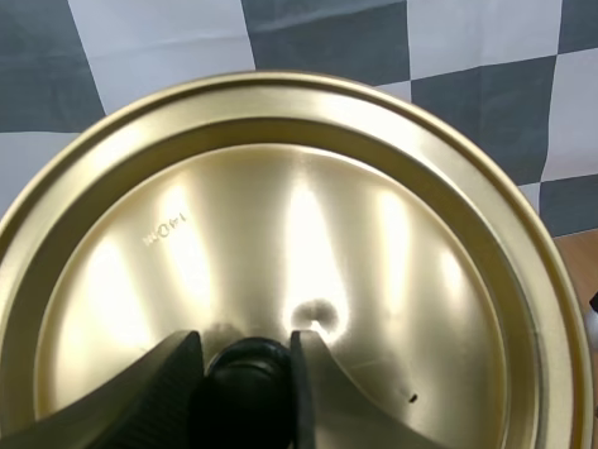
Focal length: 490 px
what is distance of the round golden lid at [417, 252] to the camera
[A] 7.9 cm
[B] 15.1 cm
B

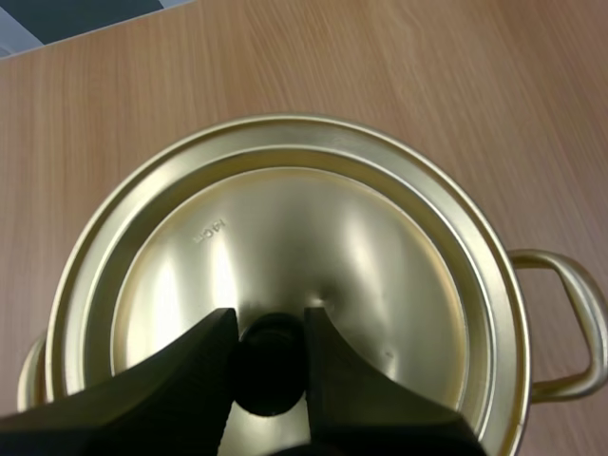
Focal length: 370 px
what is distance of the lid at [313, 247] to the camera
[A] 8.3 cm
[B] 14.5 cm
B

